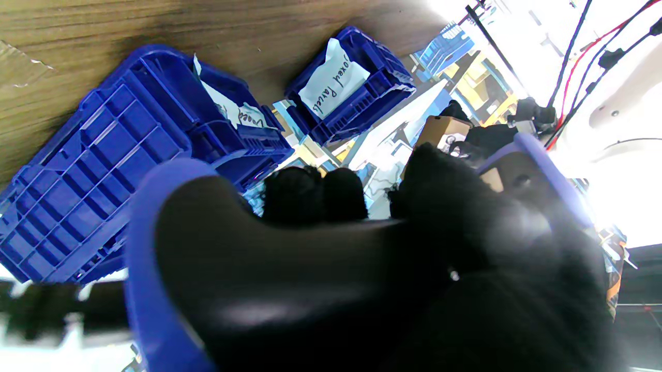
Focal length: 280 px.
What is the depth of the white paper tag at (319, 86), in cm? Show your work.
Physical size ~ 12.1 cm
Endpoints: (303, 103), (348, 59)
Apparent size = sqrt((348 - 303)**2 + (103 - 59)**2) = 63 px
Distance = focal length * physical size / apparent size = 280 * 12.1 / 63 = 53.8 cm
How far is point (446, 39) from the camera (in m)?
1.083
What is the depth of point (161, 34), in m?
0.285
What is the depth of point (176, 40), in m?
0.303
